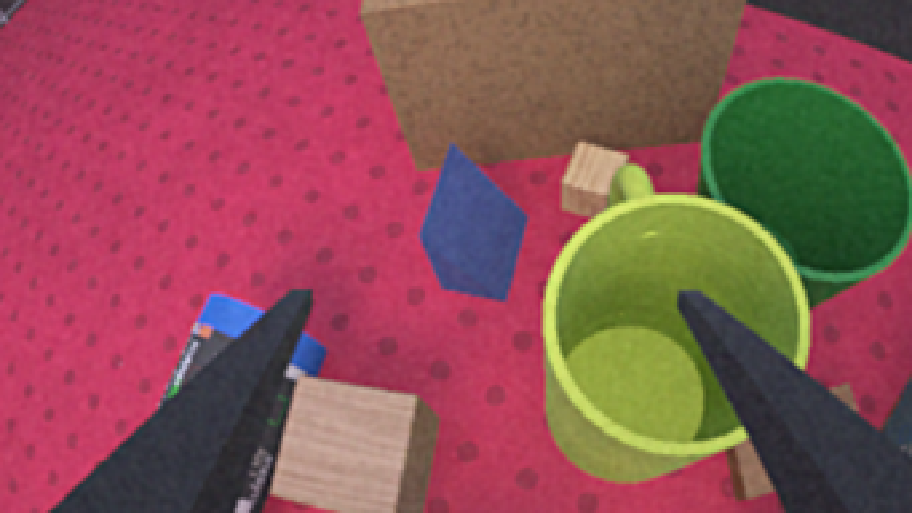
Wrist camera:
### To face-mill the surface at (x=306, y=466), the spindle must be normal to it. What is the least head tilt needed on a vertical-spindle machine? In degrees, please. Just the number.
0

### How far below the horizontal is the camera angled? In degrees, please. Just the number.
62

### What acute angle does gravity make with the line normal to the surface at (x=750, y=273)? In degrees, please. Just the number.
90

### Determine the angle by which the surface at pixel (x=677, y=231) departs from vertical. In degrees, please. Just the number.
0

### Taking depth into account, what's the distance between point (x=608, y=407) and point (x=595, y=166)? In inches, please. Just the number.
5

